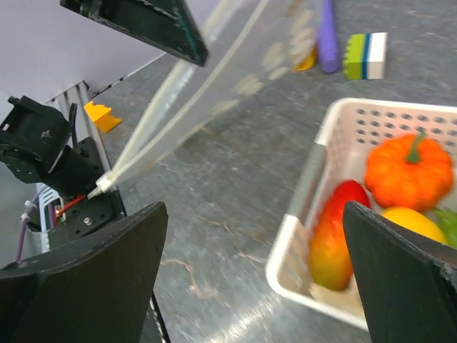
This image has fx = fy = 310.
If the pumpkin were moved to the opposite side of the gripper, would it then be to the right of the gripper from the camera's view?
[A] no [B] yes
[A]
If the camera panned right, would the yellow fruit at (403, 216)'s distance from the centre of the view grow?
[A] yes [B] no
[B]
